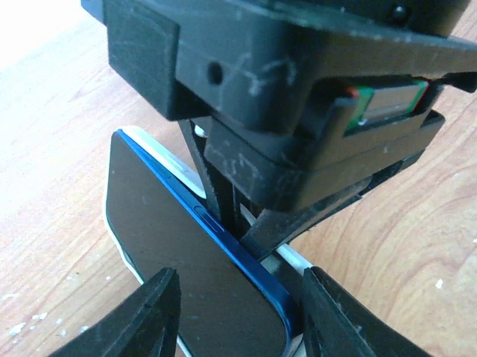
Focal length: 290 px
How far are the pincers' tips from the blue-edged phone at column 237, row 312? 1.5 cm
